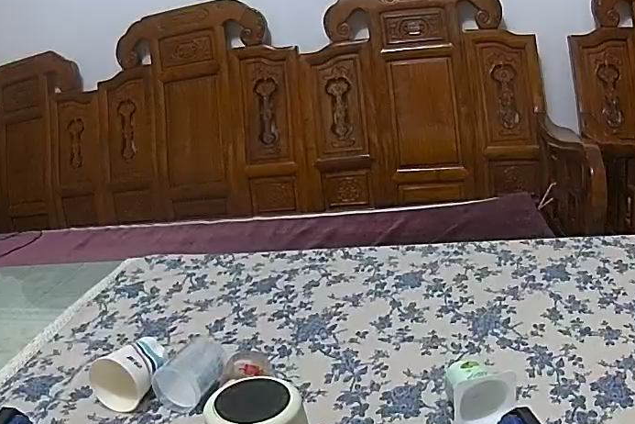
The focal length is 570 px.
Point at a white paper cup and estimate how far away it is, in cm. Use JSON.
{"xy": [122, 374], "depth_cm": 61.7}
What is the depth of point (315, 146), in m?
1.646
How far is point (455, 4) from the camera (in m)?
1.441
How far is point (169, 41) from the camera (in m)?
1.721
